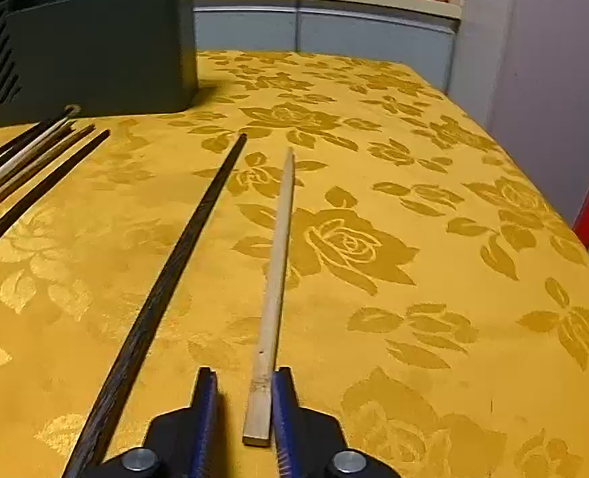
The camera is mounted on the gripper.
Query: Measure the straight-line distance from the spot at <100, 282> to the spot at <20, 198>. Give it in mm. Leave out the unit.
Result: 111
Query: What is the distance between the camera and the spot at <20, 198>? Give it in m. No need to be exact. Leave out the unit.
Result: 0.21
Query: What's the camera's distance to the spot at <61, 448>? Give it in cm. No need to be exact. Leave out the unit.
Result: 10
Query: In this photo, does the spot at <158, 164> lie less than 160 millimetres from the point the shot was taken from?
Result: no
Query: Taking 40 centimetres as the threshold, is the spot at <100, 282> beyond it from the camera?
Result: no
